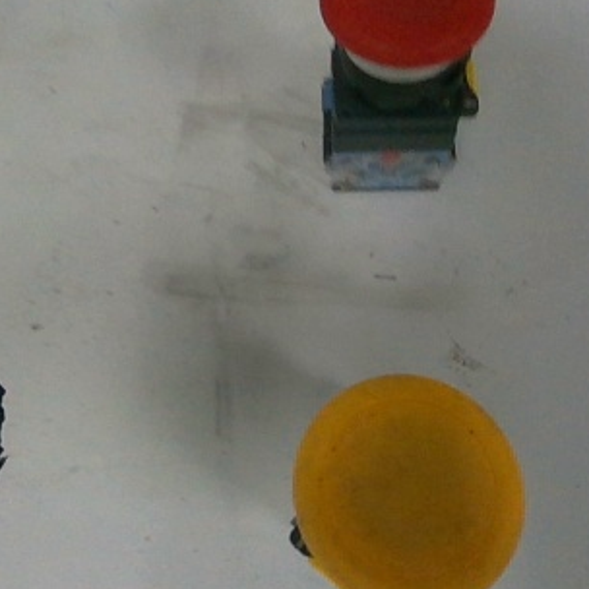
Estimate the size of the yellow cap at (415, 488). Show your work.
True size ≈ 3.9 cm
Edges: (329, 582), (485, 413)
Size in the image = √((485 − 329)² + (582 − 413)²) = 230 px
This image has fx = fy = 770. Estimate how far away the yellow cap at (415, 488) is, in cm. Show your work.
Distance = focal length × true size ÷ size in the image = 770 × 3.9 ÷ 230 = 13.1 cm
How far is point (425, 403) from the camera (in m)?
0.133
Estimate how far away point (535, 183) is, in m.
0.227
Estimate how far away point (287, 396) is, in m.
0.210
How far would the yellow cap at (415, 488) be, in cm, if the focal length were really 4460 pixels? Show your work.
Distance = focal length × true size ÷ size in the image = 4460 × 3.9 ÷ 230 = 75.6 cm
